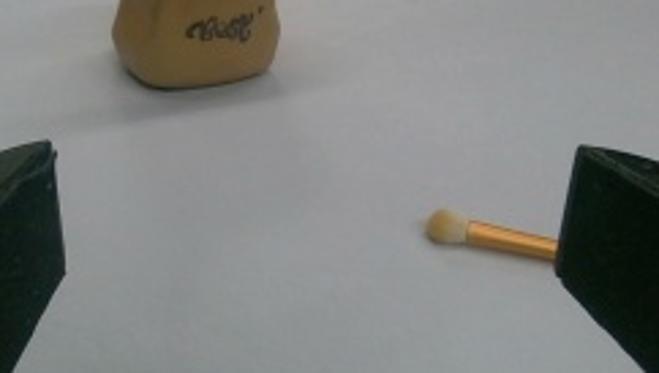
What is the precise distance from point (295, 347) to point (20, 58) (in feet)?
0.709

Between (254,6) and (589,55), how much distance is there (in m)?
0.222

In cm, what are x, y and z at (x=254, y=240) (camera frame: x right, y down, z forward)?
(-2.7, 1.9, 21.1)

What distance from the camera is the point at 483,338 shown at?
0.194 m

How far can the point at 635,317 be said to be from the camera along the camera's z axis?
0.090 metres

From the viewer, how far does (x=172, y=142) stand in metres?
0.248

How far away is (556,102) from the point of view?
328mm

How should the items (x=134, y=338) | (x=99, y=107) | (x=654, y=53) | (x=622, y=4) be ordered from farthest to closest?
(x=622, y=4) > (x=654, y=53) > (x=99, y=107) > (x=134, y=338)

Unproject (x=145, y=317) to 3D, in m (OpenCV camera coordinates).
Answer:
(-0.057, 0.040, 0.177)

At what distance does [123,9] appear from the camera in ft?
0.878

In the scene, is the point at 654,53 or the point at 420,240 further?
the point at 654,53

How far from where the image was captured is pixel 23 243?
0.079 metres

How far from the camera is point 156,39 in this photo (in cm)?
26.1

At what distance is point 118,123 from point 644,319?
220 millimetres

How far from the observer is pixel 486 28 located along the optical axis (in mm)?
397

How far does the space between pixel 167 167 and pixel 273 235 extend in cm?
5.6

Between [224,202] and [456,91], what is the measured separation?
0.512ft

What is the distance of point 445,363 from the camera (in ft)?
0.604

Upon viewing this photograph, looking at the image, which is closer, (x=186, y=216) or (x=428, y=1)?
(x=186, y=216)

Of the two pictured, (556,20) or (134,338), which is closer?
(134,338)

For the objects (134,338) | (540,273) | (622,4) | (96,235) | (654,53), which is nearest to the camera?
(134,338)

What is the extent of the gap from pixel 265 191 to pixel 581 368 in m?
0.121

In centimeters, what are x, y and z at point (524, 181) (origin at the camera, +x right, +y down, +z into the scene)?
(8.2, -0.3, 26.6)
